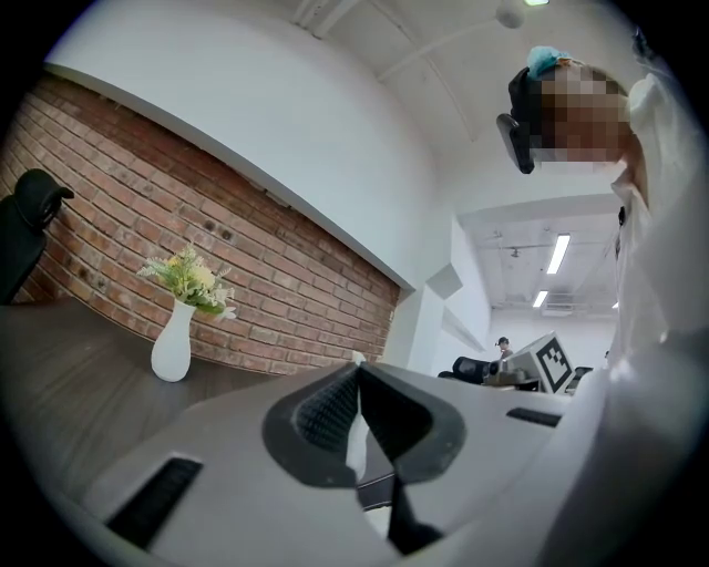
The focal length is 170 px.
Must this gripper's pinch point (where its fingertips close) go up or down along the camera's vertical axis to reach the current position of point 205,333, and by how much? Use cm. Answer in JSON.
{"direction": "down", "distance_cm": 12.5}

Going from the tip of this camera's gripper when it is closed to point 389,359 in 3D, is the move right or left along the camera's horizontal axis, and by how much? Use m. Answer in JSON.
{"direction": "right", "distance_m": 0.215}

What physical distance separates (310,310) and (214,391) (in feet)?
1.609

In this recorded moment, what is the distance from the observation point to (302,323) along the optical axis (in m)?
0.720

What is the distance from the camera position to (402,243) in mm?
1031

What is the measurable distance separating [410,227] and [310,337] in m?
0.941

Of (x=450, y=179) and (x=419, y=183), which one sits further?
(x=450, y=179)

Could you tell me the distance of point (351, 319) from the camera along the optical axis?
0.913 metres

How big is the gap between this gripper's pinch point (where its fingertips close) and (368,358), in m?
0.990

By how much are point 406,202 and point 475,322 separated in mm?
2838

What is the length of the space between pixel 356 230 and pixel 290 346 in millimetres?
601

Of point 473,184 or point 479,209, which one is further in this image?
point 473,184

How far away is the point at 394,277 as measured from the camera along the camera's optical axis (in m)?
1.032

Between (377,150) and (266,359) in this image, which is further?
(377,150)

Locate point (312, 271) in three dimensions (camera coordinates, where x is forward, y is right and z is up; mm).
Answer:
(760, -200, 53)

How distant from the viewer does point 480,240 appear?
268.4cm

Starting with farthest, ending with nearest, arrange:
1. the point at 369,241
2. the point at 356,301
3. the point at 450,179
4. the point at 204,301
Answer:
the point at 450,179 → the point at 356,301 → the point at 369,241 → the point at 204,301

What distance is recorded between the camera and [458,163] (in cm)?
141.3

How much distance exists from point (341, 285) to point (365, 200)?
45.5cm

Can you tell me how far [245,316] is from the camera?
55.8 centimetres

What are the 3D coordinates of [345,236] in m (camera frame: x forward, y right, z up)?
(0.759, -0.051, 0.218)

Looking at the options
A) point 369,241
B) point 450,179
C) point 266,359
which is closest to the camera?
point 266,359

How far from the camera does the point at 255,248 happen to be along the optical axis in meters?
0.585

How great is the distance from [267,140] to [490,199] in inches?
61.20

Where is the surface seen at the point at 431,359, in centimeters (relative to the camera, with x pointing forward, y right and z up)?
(116.0, 58.2, -59.0)

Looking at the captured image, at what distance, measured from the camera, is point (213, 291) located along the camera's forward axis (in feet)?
1.138

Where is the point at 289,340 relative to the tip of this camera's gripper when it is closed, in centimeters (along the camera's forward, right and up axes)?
(56.3, -29.4, -19.5)
